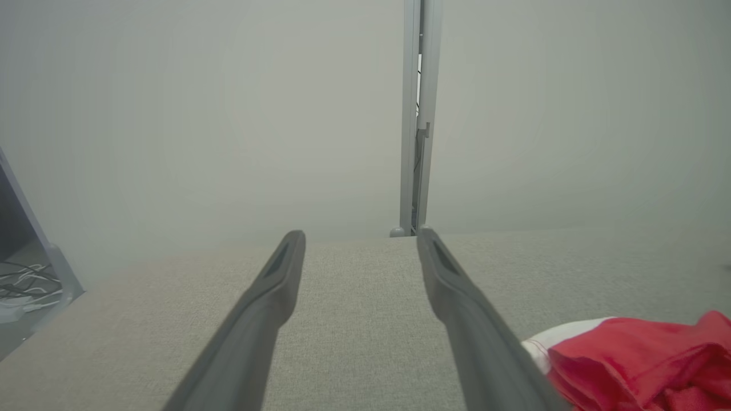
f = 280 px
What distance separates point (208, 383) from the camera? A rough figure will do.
53 millimetres.
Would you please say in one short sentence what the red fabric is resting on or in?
The red fabric is resting on something white and rounded, on the grey surface.
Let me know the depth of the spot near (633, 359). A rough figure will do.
172 millimetres.
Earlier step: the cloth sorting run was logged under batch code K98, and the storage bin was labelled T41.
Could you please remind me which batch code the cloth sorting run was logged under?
Batch code K98
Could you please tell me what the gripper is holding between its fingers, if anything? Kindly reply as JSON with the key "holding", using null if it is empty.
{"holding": null}
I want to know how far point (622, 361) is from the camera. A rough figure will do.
172 millimetres.
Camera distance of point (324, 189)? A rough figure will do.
682 millimetres.
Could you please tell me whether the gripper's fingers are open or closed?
Open, spread apart
